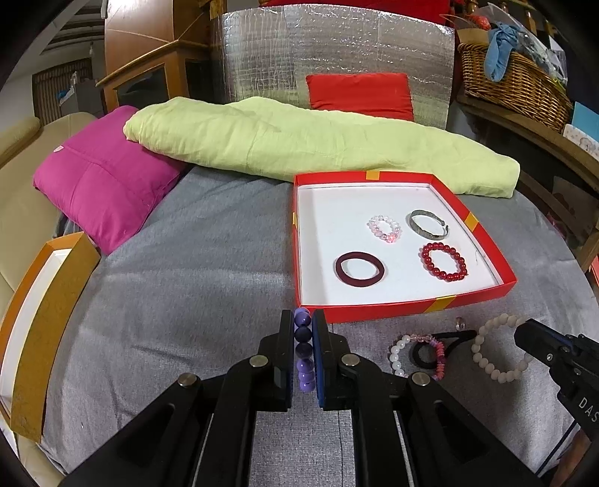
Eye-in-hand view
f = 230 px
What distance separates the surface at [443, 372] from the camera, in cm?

It's about 15.0 centimetres away.

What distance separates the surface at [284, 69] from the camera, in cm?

It's about 70.3 centimetres away.

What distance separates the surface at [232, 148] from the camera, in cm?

It's about 35.4 centimetres away.

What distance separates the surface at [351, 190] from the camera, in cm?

It's about 37.2 centimetres away.

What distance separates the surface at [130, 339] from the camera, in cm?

It's about 18.9 centimetres away.

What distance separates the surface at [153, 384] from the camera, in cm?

It's about 15.7 centimetres away.

